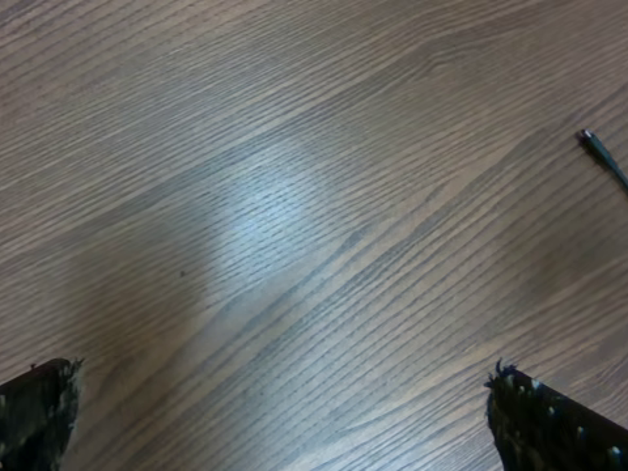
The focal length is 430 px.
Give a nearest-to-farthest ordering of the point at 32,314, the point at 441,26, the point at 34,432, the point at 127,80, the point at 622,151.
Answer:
1. the point at 34,432
2. the point at 32,314
3. the point at 127,80
4. the point at 441,26
5. the point at 622,151

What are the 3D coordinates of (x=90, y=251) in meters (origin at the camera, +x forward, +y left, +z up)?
(0.272, 0.148, -0.011)

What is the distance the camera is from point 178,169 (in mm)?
288

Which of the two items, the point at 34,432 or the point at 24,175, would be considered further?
the point at 24,175

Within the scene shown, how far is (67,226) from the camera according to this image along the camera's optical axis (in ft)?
0.887

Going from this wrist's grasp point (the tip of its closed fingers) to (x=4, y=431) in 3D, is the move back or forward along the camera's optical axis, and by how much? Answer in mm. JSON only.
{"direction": "back", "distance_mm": 26}

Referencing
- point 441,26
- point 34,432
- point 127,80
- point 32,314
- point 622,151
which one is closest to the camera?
point 34,432

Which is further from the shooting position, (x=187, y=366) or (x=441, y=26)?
(x=441, y=26)

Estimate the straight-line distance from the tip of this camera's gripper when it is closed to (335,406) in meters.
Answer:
0.225

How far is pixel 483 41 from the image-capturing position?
344 mm

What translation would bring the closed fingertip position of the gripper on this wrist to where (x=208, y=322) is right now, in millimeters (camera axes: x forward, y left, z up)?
(191, 65, -25)

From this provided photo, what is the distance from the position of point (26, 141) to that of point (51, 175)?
0.028 meters

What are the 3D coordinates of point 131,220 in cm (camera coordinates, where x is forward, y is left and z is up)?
(27.9, 12.3, 1.0)

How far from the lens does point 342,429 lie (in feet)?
0.989

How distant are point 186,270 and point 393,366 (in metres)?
0.163

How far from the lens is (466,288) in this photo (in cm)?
32.8

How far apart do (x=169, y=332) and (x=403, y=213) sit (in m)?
0.187

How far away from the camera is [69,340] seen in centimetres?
26.6

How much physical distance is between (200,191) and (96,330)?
115mm

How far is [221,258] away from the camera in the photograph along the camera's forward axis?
29.1 centimetres

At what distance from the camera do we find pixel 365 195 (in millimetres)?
316

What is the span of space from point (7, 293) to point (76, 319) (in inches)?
1.82

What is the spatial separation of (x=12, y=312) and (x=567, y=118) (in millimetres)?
436

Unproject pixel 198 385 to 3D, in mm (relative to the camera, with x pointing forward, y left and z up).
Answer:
(282, 78, -101)

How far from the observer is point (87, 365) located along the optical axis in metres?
0.268

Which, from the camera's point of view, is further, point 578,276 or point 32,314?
point 578,276

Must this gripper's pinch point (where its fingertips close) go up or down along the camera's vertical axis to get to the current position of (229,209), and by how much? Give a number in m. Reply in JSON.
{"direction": "up", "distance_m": 0.052}
